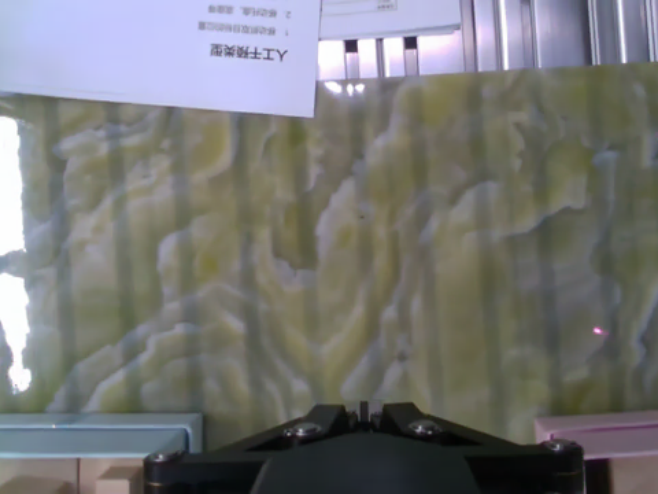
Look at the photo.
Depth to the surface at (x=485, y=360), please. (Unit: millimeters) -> 400 mm
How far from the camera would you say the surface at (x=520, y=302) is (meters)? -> 0.398 m
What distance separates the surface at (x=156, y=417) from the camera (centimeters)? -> 39.8 cm
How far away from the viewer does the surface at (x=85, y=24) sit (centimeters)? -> 41.2 cm
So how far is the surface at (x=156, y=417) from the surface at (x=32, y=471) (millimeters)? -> 72 mm
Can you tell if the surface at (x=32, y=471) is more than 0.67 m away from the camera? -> nope
